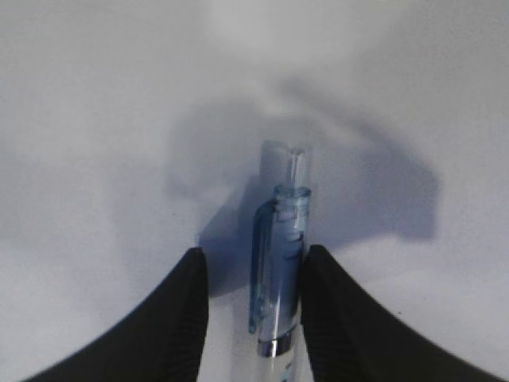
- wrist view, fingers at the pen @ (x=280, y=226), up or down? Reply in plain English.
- In the picture, up.
